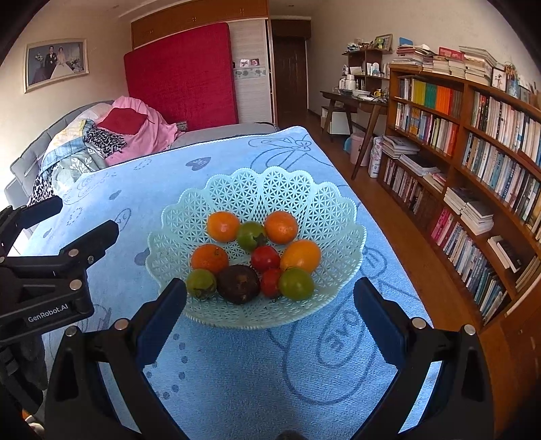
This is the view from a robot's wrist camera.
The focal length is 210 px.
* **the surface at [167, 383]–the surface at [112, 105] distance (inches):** 107.0
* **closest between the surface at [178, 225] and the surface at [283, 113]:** surface at [178, 225]
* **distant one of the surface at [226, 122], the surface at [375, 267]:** surface at [226, 122]
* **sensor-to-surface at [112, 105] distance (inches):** 63.4
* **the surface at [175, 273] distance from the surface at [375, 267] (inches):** 8.6
